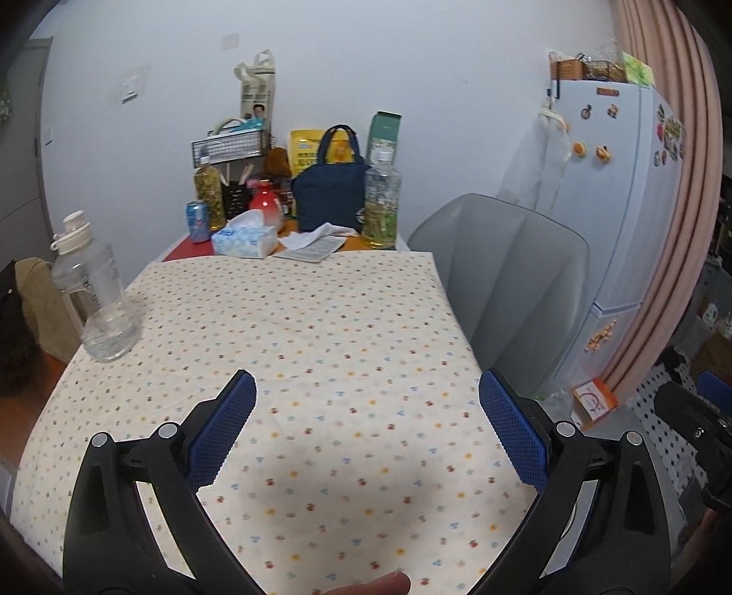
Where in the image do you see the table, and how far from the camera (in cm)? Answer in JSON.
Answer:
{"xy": [320, 330], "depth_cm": 41.2}

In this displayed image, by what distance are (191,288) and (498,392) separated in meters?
0.562

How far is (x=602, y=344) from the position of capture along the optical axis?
88.6 cm

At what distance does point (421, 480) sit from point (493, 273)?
0.528 metres

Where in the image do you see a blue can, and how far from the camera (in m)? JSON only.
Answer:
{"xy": [197, 221], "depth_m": 0.647}

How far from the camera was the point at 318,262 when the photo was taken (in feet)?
1.948

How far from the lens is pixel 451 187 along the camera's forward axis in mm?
1046

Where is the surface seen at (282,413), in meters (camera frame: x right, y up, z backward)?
(-0.093, -0.135, -0.285)

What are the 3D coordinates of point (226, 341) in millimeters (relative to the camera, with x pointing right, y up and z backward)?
(-204, -71, -375)

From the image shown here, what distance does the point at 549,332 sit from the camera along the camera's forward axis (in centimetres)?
45.9

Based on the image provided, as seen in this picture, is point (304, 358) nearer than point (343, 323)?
Yes

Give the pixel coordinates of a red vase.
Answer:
[264,203]

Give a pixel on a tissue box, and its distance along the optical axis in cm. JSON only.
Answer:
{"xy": [244, 240], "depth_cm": 57.1}

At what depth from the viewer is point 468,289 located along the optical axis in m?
0.671

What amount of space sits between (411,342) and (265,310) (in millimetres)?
240

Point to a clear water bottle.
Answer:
(93, 298)

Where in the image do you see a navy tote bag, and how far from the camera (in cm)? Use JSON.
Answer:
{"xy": [330, 196], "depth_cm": 68.4}

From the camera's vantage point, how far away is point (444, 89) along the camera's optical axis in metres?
0.824

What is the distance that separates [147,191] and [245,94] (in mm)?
572

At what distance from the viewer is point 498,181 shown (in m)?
1.047

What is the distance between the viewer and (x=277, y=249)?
654 millimetres

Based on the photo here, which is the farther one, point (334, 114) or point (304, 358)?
point (334, 114)
